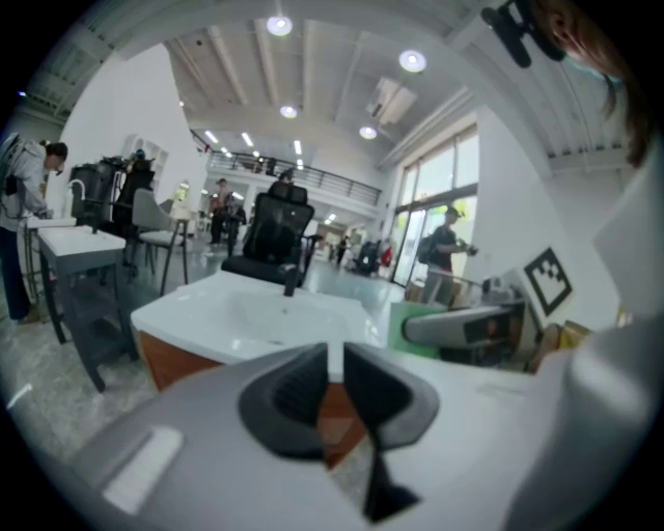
camera-to-point at 348,207 distance	6.00 m
camera-to-point at 193,295 distance	0.34 m
camera-to-point at 209,284 distance	0.43 m
camera-to-point at 366,176 distance	5.79 m
camera-to-point at 371,285 distance	3.69 m
camera-to-point at 407,171 distance	4.96 m
